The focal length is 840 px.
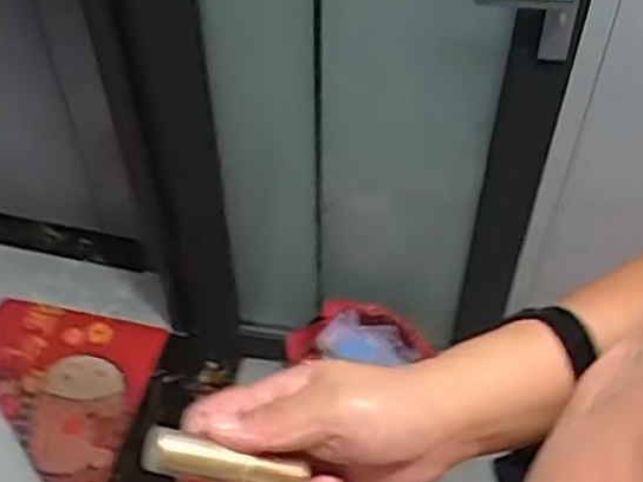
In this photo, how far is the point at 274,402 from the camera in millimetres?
401

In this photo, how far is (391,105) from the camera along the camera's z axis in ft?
4.97

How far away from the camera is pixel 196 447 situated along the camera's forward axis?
384 millimetres

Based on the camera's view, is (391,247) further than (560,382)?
Yes

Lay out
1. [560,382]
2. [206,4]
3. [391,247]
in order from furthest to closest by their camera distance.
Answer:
1. [391,247]
2. [206,4]
3. [560,382]

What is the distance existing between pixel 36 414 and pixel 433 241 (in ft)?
3.00

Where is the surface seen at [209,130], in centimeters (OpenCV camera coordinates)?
(-19.9, -19.7, 151.6)

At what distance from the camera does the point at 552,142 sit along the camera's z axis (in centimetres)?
136.7

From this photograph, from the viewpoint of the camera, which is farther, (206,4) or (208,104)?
(208,104)

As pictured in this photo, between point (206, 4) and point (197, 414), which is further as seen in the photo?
point (206, 4)

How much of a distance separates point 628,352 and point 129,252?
182.9 cm

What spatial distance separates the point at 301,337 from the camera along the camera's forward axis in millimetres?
1556

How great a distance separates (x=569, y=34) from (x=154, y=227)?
913mm

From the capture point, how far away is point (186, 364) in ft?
6.06

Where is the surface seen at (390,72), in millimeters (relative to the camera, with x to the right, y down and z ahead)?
(117, -284, 1424)

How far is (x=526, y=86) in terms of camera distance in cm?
121.2

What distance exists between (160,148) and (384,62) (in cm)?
43.5

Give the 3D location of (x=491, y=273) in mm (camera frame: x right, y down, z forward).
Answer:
(321, 61, 1577)

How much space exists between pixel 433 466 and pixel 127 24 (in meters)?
1.05

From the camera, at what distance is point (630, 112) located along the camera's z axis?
1412 mm

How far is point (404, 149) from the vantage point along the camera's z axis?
64.62 inches

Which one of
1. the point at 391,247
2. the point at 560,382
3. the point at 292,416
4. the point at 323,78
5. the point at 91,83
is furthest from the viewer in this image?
the point at 391,247

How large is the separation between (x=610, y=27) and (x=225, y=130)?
67.9 centimetres
